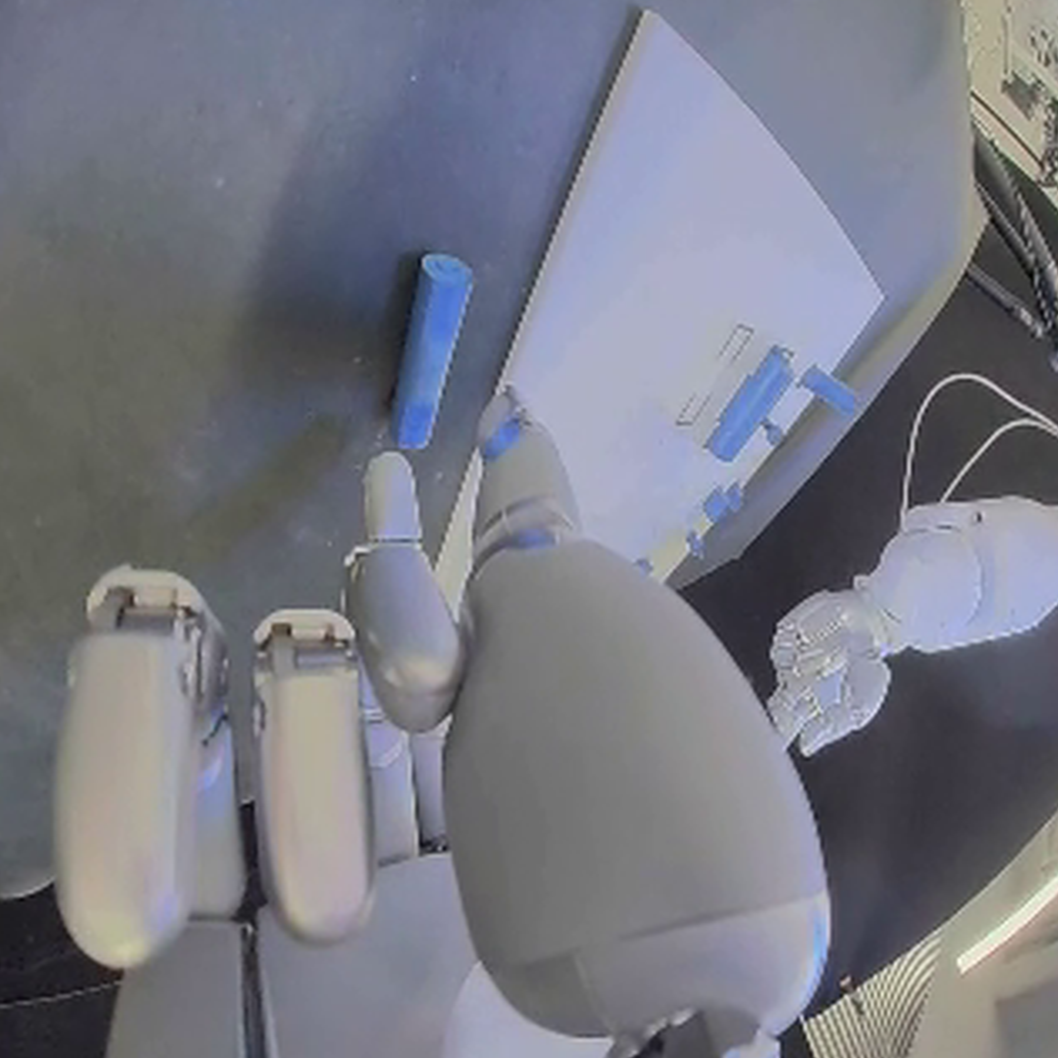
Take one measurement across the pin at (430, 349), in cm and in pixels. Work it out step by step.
Real span ≈ 5.1 cm
Opposite edges: (412, 451), (448, 257)
Span in pixels = √((448 - 412)² + (451 - 257)²) = 197 px
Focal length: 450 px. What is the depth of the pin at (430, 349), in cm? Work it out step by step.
Distance from the camera = focal length × real span / span in pixels = 450 × 5.1 / 197 = 11.6 cm
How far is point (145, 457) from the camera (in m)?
0.104
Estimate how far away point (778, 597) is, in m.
0.824
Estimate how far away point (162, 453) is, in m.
0.107
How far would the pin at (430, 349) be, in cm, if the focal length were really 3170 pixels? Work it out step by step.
Distance from the camera = focal length × real span / span in pixels = 3170 × 5.1 / 197 = 82.1 cm
